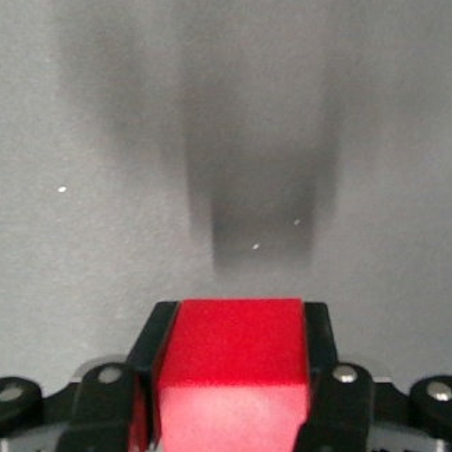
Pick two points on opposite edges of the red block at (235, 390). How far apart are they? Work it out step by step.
True size ≈ 3.4 cm
Edge pixels: (157, 390), (309, 390)
Size in pixels = 309 - 157 = 152 px
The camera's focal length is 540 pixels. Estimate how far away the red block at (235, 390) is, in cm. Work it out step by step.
Distance = focal length * true size / size in pixels = 540 * 3.4 / 152 = 12.1 cm
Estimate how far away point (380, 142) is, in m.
0.186
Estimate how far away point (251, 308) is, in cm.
14.6
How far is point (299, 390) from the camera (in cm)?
12.0
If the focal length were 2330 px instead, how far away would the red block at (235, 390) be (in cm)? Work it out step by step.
Distance = focal length * true size / size in pixels = 2330 * 3.4 / 152 = 52.1 cm
